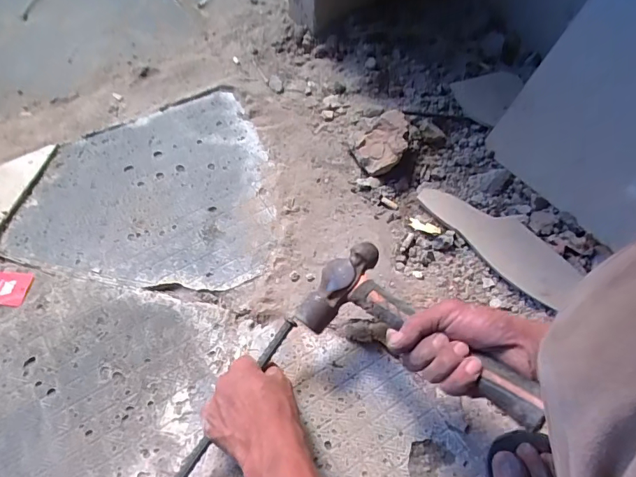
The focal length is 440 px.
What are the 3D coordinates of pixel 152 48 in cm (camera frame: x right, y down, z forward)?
(-34.2, -39.2, 91.2)

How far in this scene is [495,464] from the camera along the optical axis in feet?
1.511

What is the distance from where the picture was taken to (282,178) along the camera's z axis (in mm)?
693

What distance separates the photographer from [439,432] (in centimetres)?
49.5

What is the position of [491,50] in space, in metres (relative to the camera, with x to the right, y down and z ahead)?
(0.321, -0.348, 0.816)

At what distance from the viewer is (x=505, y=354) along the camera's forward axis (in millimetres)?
385

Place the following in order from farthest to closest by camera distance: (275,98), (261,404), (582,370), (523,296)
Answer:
1. (275,98)
2. (523,296)
3. (261,404)
4. (582,370)

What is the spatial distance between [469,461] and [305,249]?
0.322m

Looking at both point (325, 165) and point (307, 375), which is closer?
point (307, 375)

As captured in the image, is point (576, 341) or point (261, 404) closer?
point (576, 341)

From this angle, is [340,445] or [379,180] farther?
[379,180]

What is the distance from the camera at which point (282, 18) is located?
0.943 metres

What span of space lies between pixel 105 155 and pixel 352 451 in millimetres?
578

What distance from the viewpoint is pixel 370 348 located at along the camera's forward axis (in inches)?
21.40

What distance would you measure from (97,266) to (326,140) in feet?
1.302

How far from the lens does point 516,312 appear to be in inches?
24.01

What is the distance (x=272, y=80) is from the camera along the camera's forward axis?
0.818 meters

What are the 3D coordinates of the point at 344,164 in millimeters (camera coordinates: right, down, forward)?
(42, -118, 706)

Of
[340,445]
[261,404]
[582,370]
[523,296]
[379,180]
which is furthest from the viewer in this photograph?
[379,180]

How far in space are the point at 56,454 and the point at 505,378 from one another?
47.1 cm

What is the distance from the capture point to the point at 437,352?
399mm

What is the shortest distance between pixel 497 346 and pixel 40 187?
672 millimetres

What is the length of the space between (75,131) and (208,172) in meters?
0.253
